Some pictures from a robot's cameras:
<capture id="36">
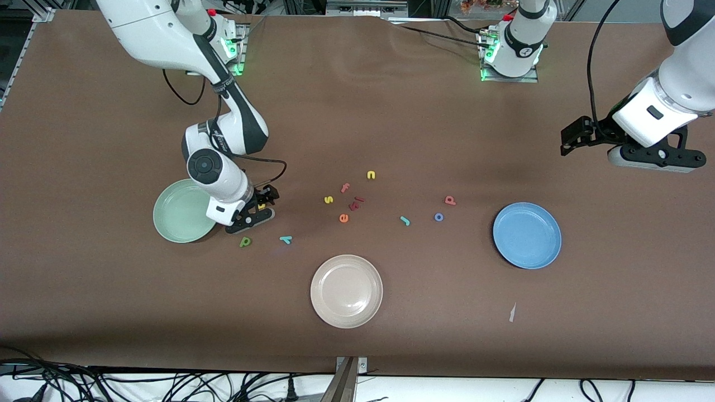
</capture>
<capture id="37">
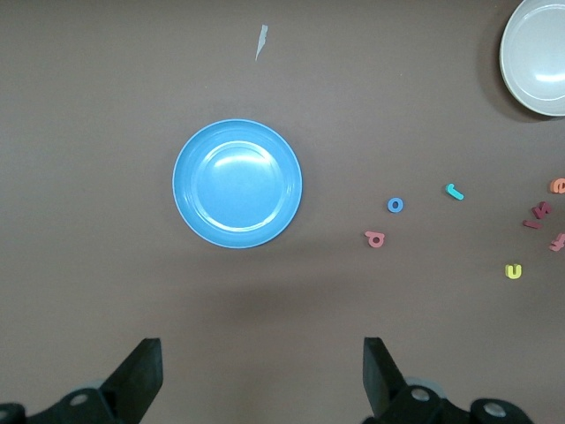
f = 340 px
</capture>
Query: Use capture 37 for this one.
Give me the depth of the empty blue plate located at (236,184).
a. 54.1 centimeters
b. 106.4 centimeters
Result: a
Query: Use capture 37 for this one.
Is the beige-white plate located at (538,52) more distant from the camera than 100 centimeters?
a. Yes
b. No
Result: b
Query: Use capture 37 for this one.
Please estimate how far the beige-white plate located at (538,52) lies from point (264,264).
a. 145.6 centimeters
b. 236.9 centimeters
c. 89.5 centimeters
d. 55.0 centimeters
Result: d
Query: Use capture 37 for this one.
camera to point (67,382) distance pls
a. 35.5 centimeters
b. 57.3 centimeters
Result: b
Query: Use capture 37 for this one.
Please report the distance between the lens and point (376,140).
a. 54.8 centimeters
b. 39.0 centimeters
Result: a
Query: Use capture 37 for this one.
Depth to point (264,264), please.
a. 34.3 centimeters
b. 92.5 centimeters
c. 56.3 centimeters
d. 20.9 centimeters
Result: c
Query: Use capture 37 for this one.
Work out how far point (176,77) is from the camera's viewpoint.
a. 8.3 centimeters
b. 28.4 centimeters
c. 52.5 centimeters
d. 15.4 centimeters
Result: c
